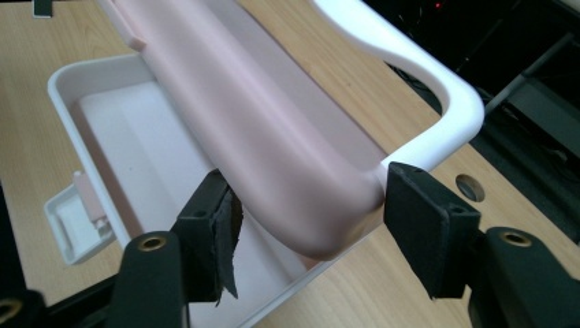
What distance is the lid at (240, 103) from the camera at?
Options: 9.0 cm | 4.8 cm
9.0 cm
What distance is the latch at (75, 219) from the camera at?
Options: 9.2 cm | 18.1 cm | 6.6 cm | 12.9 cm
18.1 cm
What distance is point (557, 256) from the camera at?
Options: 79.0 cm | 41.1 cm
41.1 cm
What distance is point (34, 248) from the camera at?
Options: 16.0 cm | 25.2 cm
25.2 cm
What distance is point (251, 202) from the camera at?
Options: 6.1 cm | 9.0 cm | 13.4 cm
9.0 cm
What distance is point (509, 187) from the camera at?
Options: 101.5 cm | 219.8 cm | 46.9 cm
46.9 cm
